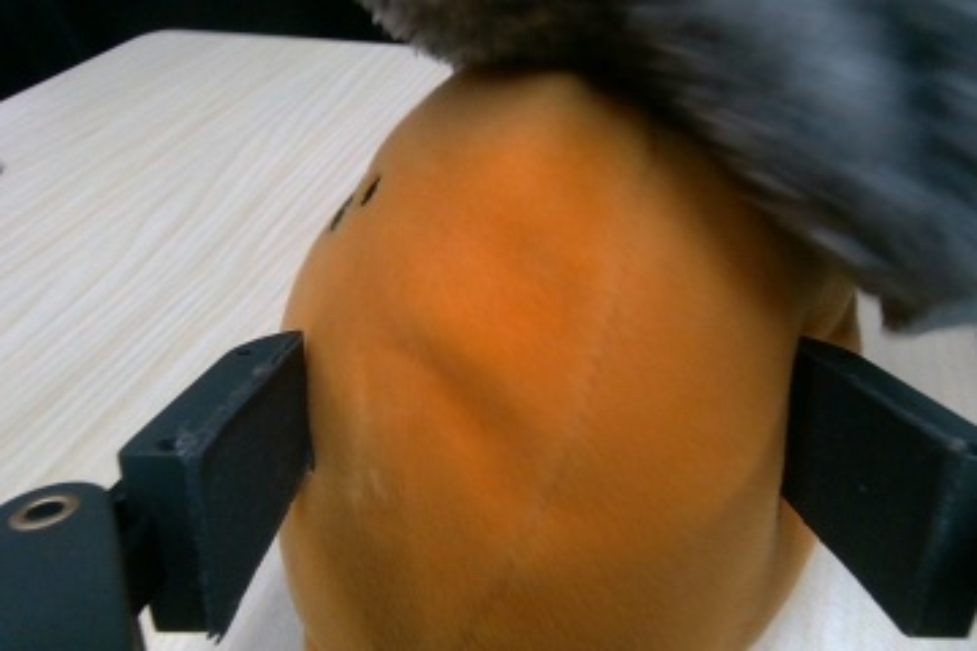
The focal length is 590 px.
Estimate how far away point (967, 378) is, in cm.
19.8
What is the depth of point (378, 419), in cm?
7.5
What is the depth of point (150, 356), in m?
0.23
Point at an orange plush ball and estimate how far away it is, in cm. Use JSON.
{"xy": [554, 305], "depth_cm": 6.7}
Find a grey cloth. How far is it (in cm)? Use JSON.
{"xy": [869, 104], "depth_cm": 6.0}
